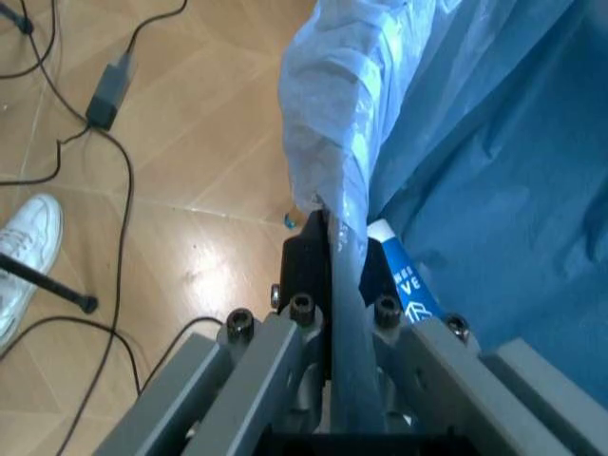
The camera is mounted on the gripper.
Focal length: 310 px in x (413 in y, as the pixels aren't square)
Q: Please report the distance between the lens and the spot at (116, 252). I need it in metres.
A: Roughly 0.768 m.
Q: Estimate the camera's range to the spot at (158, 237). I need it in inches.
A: Roughly 31.3 in.
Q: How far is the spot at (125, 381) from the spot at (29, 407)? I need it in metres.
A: It comes to 0.194 m.
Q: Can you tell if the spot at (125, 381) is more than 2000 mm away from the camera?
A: No.
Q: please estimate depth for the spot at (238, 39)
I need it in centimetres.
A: It's 93.8 cm away.
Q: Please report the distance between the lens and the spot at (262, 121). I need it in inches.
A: The depth is 35.8 in.
